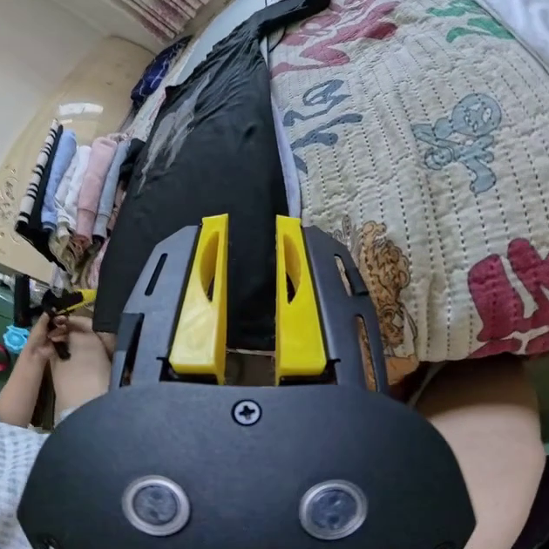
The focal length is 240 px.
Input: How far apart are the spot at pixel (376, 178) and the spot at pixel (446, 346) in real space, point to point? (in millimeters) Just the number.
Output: 177
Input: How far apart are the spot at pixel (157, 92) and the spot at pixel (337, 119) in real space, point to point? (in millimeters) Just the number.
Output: 1852
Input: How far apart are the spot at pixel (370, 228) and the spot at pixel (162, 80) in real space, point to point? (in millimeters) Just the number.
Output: 2348
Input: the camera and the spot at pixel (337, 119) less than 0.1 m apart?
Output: No.
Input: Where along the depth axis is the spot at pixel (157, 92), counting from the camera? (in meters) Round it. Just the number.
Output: 1.36
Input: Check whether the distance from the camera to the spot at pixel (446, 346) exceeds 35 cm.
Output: No.
